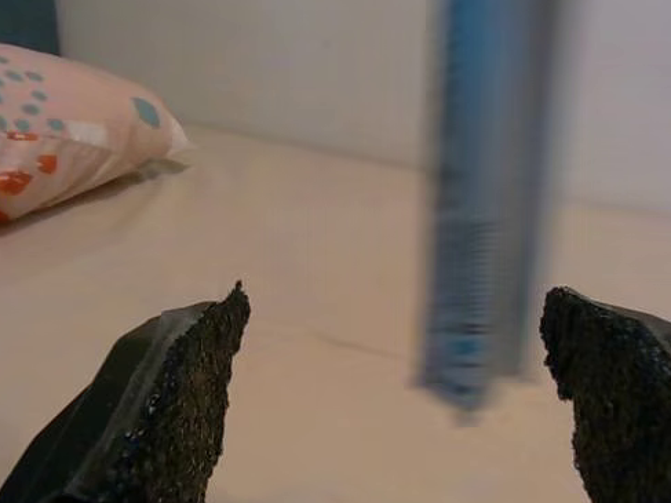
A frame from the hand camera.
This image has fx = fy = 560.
Any idea how far pixel (635,206) is from pixel (128,459)?
[1] 168.1 cm
[2] 52.5 cm
[3] 29.4 cm
[4] 94.0 cm
4
Any idea how far pixel (148,146) is from pixel (131,106)?
[1] 1.6 cm
[2] 5.1 cm
[3] 2.9 cm
2
Any idea how far pixel (354,335) is from pixel (33,239)?
[1] 32.3 cm
[2] 48.9 cm
1
pixel (33,239) further than 23 cm from cam
[1] No
[2] Yes
2
Please tell me the depth of pixel (148,146) as seen from the camera.
[1] 69.7 cm
[2] 125.4 cm
[3] 38.7 cm
1
How far does pixel (128,459) lie from the point of view of this shot?
[1] 2.5 cm
[2] 6.2 cm
[3] 1.6 cm
[4] 3.9 cm
2
Estimate the distance from the camera to pixel (131,106).
[1] 66.9 cm
[2] 106.8 cm
[3] 26.3 cm
[4] 41.9 cm
1
Which is the more distant of pixel (635,206) and pixel (175,338)?
[1] pixel (635,206)
[2] pixel (175,338)
1
